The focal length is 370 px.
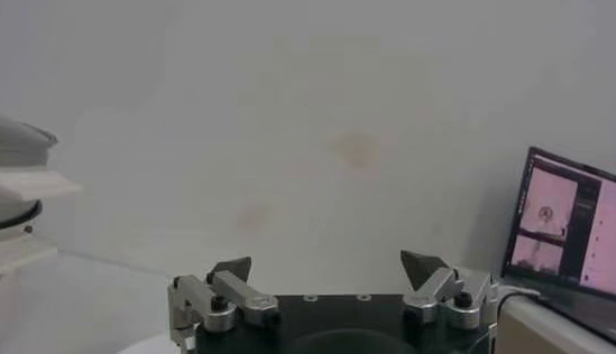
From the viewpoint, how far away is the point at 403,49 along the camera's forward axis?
2.298 ft

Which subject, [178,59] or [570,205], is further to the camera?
[570,205]

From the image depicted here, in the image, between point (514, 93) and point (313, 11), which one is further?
point (514, 93)

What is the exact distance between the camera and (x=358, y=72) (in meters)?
0.692

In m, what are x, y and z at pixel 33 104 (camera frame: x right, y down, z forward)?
(-0.459, -0.121, 0.615)

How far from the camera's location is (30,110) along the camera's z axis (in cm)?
61.5

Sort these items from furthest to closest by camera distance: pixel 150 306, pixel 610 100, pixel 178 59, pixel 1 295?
pixel 610 100, pixel 178 59, pixel 150 306, pixel 1 295

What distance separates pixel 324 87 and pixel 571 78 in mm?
534

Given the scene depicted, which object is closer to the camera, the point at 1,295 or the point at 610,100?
the point at 1,295

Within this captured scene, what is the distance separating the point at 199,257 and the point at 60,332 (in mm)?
270

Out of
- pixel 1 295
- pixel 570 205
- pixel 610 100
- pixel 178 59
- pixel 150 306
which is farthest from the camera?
pixel 610 100

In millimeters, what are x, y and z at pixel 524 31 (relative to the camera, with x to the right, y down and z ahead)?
(439, -294, 738)

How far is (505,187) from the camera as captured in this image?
0.768m

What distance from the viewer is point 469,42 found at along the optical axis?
0.721m

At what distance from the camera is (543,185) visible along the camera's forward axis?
692mm

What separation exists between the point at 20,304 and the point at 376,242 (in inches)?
22.24

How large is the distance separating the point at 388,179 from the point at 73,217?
1.881 feet

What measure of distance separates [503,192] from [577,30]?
1.214ft

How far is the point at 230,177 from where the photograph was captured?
67.5 centimetres

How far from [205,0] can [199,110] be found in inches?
7.43

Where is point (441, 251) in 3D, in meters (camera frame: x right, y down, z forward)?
(0.275, 0.154, 0.758)

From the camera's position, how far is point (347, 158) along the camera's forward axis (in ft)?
2.315

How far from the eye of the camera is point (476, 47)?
724 millimetres
